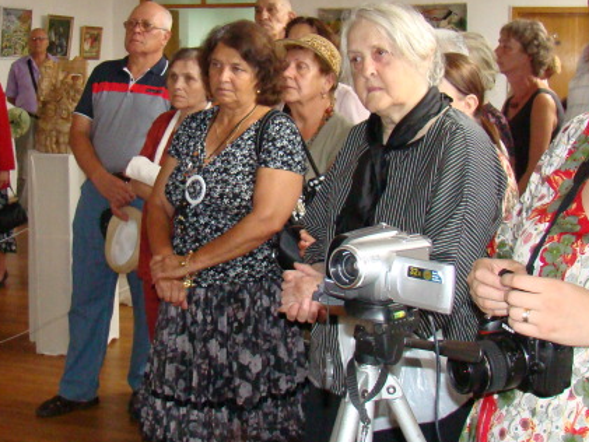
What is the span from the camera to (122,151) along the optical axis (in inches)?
162

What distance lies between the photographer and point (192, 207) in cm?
286

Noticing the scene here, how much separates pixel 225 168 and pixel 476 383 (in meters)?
1.61

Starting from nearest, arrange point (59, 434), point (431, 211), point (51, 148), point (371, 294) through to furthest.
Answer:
point (371, 294) < point (431, 211) < point (59, 434) < point (51, 148)

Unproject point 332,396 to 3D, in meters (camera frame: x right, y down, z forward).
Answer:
(0.08, 0.40, 2.27)

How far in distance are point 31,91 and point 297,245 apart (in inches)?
268

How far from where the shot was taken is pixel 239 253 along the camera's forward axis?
2787 mm

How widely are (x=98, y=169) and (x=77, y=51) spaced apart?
7.71m

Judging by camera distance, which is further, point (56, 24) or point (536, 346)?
point (56, 24)

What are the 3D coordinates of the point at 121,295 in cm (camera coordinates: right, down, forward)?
(-111, 48, 614)

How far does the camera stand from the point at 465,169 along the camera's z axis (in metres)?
2.02

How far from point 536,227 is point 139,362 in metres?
2.91

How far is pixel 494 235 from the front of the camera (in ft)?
6.18

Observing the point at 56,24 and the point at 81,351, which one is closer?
the point at 81,351

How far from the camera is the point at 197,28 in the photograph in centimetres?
1197

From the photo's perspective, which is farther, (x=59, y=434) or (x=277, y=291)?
(x=59, y=434)

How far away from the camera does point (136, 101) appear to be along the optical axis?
13.5ft

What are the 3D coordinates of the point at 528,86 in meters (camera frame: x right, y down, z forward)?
(1.08, -0.63, 4.56)

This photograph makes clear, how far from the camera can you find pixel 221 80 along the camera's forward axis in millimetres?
2838

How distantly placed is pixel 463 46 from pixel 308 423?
132cm

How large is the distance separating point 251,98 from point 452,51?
0.64m

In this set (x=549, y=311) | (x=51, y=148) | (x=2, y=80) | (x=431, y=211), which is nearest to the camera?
(x=549, y=311)

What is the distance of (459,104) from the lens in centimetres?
293
